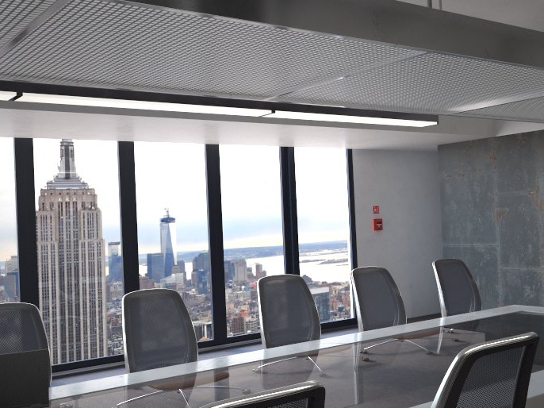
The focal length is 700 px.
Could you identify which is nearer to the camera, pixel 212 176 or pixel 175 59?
pixel 175 59

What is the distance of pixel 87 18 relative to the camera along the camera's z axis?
252 cm

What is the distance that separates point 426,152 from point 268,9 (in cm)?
877

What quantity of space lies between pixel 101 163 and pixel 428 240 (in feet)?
17.6

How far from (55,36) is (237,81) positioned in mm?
1180

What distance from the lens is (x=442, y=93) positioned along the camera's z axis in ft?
14.2

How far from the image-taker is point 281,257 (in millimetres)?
9441

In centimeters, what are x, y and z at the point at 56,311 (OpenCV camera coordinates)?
(-232, 116, 770)

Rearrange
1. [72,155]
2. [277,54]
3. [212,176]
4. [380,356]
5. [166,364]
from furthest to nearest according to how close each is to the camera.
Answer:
[212,176], [72,155], [166,364], [380,356], [277,54]

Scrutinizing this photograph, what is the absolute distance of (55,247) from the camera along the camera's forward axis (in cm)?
772

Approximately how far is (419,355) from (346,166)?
243 inches

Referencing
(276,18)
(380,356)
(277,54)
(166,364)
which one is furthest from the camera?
(166,364)

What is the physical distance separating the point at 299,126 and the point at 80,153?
2501 mm

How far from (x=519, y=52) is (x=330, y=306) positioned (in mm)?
6706

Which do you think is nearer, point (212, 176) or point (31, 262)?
point (31, 262)

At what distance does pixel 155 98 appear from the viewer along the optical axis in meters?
5.16

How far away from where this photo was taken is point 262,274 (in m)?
9.24

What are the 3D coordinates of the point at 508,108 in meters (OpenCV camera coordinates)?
(1.73, -0.70, 5.08)

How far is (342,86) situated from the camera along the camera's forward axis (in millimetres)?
3991

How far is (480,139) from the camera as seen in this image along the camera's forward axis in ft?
30.4

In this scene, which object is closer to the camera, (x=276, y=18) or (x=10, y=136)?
(x=276, y=18)

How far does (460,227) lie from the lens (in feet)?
31.5

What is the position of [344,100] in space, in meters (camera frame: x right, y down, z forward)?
(0.46, -0.66, 4.46)
